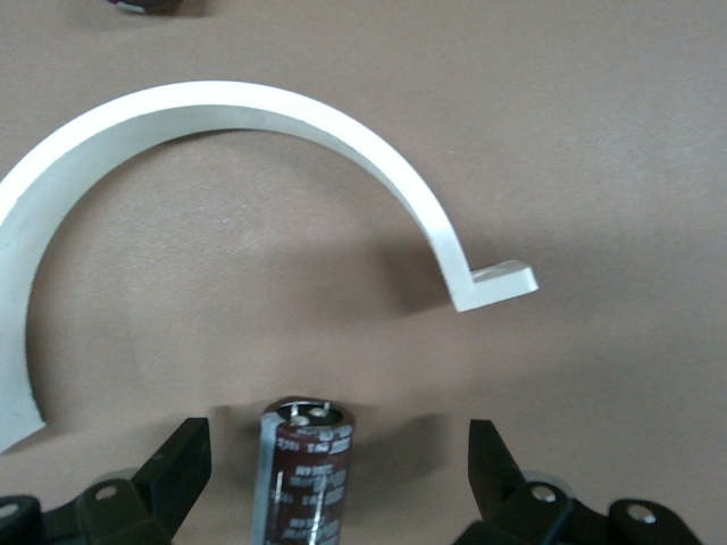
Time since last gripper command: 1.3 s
Say the depth of the capacitor seen at (306, 472). Measure in inches. Roughly is fine. Just the number.
5

What's the camera depth reading for the spot at pixel (297, 251) in inches? Roughly is fine. Just the number.
6

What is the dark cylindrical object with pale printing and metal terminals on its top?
It is an electrolytic capacitor.

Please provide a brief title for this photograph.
Robot gripper above assorted parts

distance from camera to the spot at pixel (507, 378) in inches? Roughly is fine. Just the number.
6

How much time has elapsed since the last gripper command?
The elapsed time since the last gripper command is 1.3 s.

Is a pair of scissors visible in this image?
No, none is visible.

